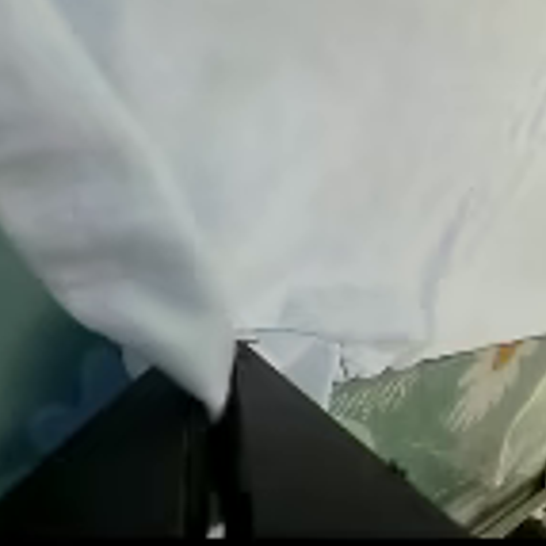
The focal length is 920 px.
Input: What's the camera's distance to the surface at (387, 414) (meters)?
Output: 0.421 metres, roughly.
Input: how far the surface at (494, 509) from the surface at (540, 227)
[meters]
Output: roughly 0.337 metres
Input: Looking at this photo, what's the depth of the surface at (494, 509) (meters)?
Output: That's 0.703 metres.
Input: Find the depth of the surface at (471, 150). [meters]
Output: Around 0.334 metres.
